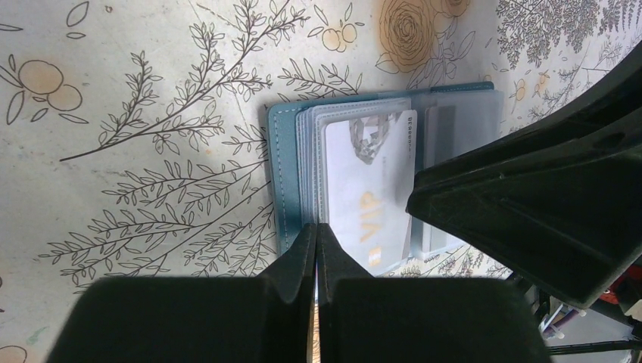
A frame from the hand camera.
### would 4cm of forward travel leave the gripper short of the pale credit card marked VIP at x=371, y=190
nope

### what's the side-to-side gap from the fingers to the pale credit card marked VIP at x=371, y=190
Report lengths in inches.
1.0in to the right

